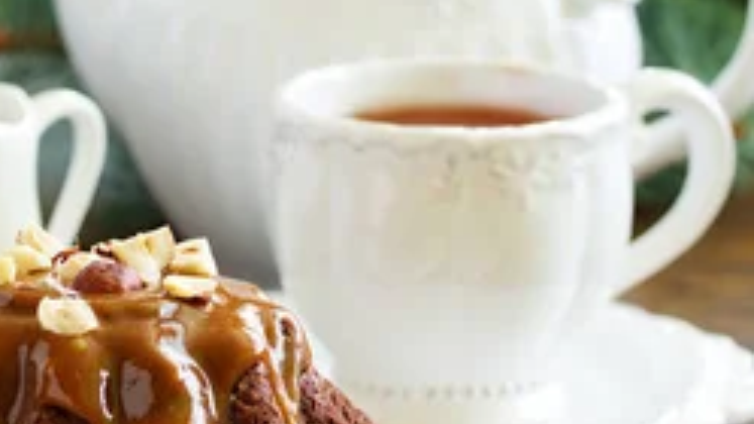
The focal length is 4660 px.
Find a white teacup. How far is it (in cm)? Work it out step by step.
Pixel: (473, 225)
Edges: (286, 292), (734, 146)
Span in pixels = √((734 - 286)² + (292 - 146)²) = 471 px
Actual span ≈ 10.7 cm
Depth = focal length · actual span / span in pixels = 4660 · 10.7 / 471 = 105.9 cm
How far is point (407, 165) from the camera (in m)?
1.040
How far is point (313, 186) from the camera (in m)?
1.054
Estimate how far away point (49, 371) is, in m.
0.891
